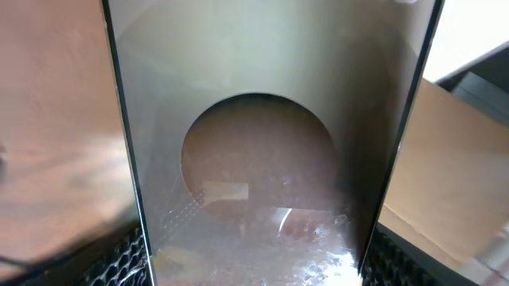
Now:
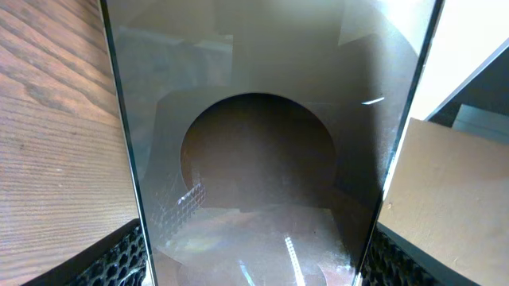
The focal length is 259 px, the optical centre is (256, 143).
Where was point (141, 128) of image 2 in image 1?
moved
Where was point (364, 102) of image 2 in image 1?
moved
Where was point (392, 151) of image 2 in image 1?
moved
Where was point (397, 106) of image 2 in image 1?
moved
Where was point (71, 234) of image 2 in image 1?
[82, 113]
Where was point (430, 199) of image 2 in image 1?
[413, 159]
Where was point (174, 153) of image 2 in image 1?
moved
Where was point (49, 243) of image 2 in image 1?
[60, 116]
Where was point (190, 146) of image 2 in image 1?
moved
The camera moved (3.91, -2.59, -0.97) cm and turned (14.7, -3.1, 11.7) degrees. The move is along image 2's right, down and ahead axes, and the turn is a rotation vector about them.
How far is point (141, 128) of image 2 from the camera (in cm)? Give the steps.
Match in image 1: it moved, so can't triangulate
Estimated depth ≈ 8.0 cm
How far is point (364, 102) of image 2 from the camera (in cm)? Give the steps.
Match in image 1: it moved, so can't triangulate
Estimated depth ≈ 7.5 cm
